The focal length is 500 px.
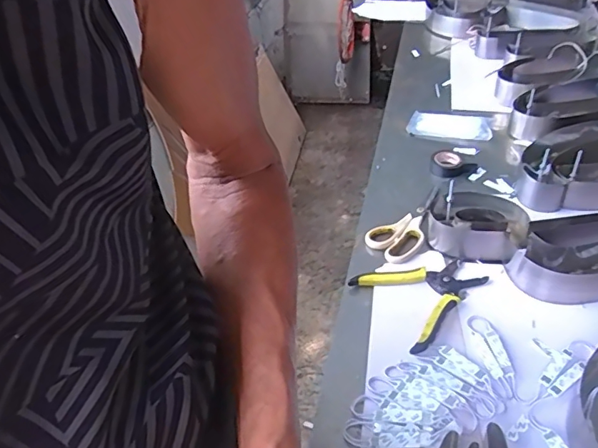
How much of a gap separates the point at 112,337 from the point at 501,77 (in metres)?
0.99

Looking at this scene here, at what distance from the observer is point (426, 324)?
0.57 meters

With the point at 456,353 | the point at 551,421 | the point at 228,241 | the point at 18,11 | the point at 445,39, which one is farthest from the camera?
the point at 445,39

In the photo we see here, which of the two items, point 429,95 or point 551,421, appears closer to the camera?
point 551,421

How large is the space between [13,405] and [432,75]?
1.14 meters

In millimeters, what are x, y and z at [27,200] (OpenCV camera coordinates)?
(-91, -8, 184)

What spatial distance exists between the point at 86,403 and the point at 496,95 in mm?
1042

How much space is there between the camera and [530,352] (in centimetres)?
53.1

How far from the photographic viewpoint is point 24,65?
179mm

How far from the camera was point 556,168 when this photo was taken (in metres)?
0.72

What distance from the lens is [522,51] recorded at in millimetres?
1204

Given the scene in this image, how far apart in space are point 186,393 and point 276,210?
0.15 meters

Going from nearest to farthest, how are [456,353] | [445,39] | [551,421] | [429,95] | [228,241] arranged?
[228,241]
[551,421]
[456,353]
[429,95]
[445,39]

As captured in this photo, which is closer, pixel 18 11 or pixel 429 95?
pixel 18 11

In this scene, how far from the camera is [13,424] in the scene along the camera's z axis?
0.23 metres

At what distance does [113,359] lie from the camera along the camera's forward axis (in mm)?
252

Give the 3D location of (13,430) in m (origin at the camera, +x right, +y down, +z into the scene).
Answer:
(-0.120, 0.089, 0.230)

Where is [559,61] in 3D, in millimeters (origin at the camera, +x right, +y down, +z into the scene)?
(591, -369, 1074)

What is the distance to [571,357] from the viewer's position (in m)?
0.51

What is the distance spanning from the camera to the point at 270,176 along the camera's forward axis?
38.4cm

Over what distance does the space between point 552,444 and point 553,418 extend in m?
0.04

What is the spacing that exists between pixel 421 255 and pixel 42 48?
570 millimetres

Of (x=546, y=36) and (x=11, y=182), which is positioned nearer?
(x=11, y=182)
